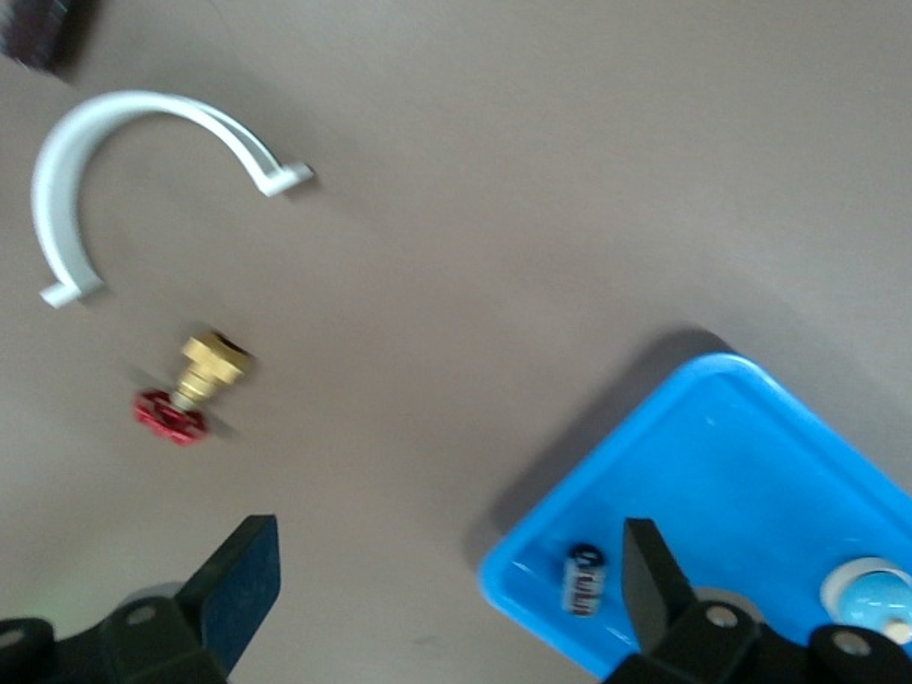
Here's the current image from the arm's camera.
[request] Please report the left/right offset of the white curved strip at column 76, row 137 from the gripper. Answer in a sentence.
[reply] The lateral offset of the white curved strip at column 76, row 137 from the gripper fingertips is 24.5 centimetres to the left.
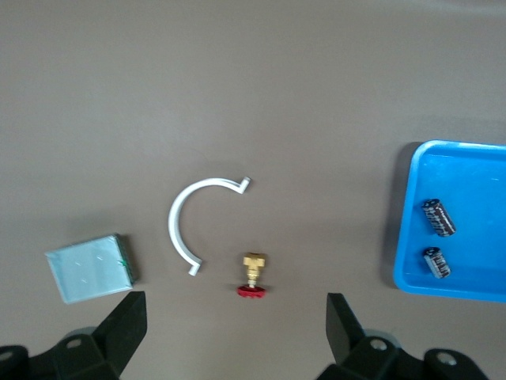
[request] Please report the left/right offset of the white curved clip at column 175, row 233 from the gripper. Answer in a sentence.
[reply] The lateral offset of the white curved clip at column 175, row 233 from the gripper fingertips is 13.2 centimetres to the left.
